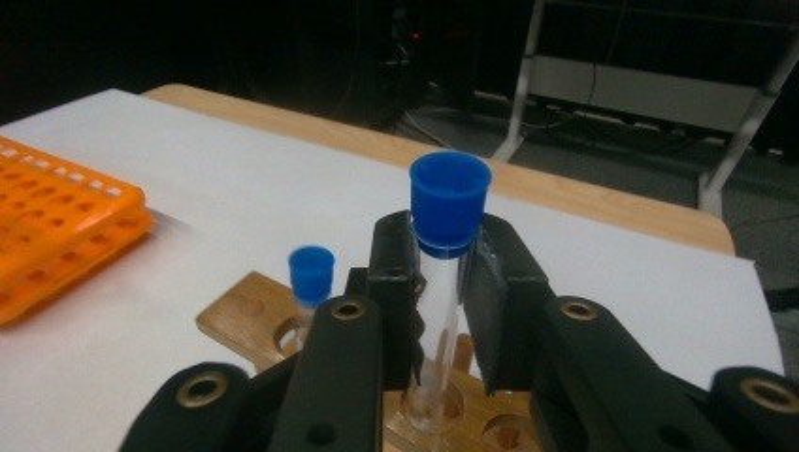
real length of the cap at pixel column 311, row 258?
[A] 2 centimetres
[B] 1 centimetre
A
Does the cap at pixel column 311, row 258 fit in 3 centimetres of space side to side?
[A] No
[B] Yes
B
